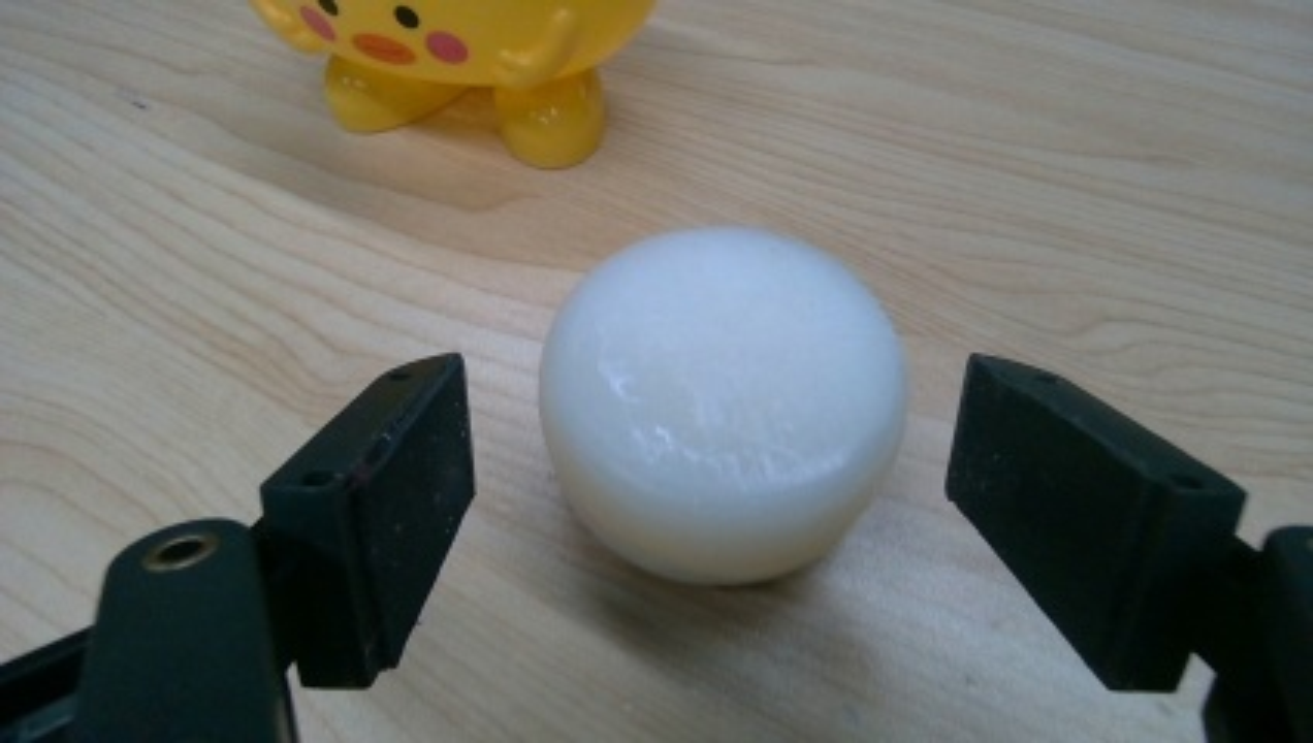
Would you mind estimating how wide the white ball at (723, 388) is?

61 mm

